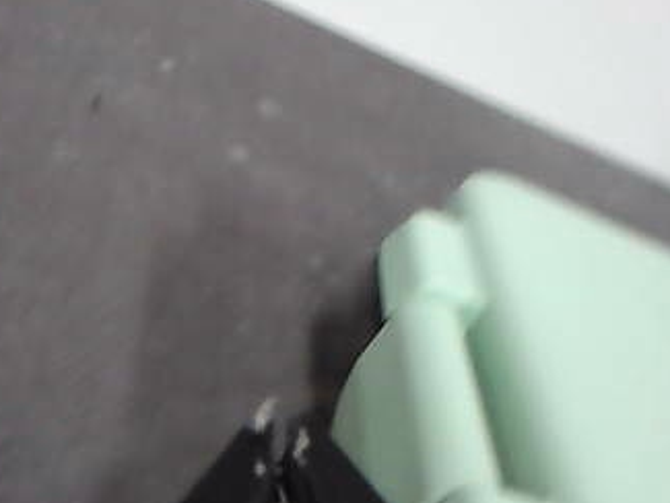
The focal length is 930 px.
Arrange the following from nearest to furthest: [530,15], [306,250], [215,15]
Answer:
[306,250], [215,15], [530,15]

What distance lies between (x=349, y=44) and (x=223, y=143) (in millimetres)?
263

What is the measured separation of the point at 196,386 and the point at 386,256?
80mm

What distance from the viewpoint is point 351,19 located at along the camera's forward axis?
71.8 centimetres

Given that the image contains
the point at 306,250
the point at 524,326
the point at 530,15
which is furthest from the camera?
the point at 530,15

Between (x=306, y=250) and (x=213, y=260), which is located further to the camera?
(x=306, y=250)

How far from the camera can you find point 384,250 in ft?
1.071

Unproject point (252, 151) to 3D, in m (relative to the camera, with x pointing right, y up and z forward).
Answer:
(-0.043, 0.052, 0.486)

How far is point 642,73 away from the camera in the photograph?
2.480ft

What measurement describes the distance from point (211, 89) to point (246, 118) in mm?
28

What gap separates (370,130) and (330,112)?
0.090ft

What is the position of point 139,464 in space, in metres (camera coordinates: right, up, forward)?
(-0.059, -0.065, 0.283)

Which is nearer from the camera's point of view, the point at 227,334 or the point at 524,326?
the point at 524,326

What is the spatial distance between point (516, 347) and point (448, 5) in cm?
49.2

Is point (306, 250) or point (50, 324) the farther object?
point (306, 250)

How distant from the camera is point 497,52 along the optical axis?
0.740 meters

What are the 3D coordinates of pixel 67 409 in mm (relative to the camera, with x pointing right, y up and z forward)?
(-83, -49, 286)

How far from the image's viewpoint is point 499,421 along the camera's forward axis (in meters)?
0.259

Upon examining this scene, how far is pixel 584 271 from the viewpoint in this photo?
329 mm

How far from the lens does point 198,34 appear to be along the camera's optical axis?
22.87 inches

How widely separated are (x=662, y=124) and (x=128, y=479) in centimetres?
62.7

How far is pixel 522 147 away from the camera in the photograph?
0.701 m

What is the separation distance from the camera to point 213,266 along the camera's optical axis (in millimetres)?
385
